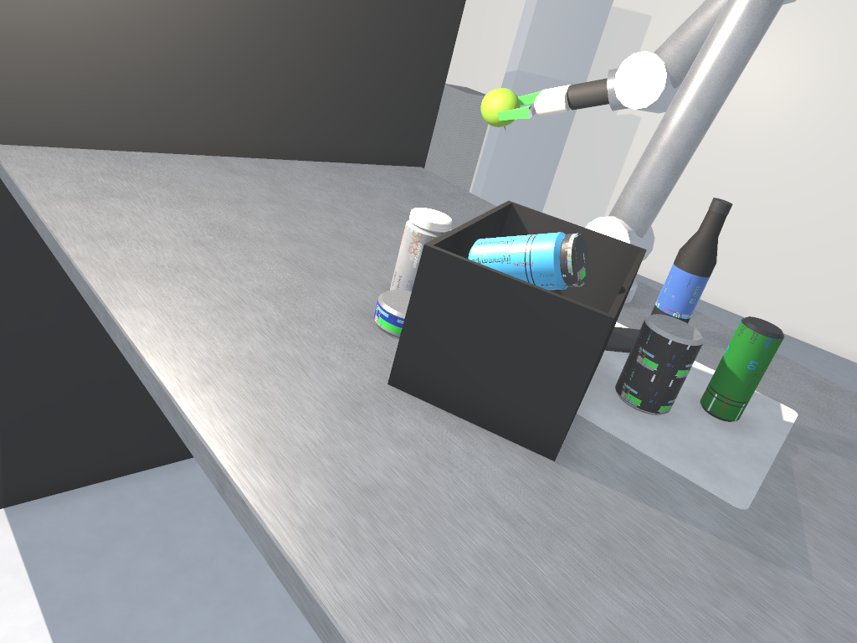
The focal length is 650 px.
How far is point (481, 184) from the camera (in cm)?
298.4
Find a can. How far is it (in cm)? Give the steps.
Pixel: (741, 368)
Endpoints: (715, 417), (766, 321)
Span in pixels = √((766 − 715)² + (417 − 321)²) = 109 px
Real span ≈ 13.9 cm
Distance from the camera = focal length × real span ÷ span in pixels = 650 × 13.9 ÷ 109 = 82.9 cm
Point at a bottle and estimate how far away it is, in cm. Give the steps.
Pixel: (693, 266)
Endpoints: (678, 252), (713, 269)
Span in pixels = √((713 − 678)² + (269 − 252)²) = 39 px
Real span ≈ 6.0 cm
Distance from the camera = focal length × real span ÷ span in pixels = 650 × 6.0 ÷ 39 = 100.0 cm
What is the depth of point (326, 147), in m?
1.530
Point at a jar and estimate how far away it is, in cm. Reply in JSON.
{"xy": [537, 258], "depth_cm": 67.2}
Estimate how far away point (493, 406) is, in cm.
68.4
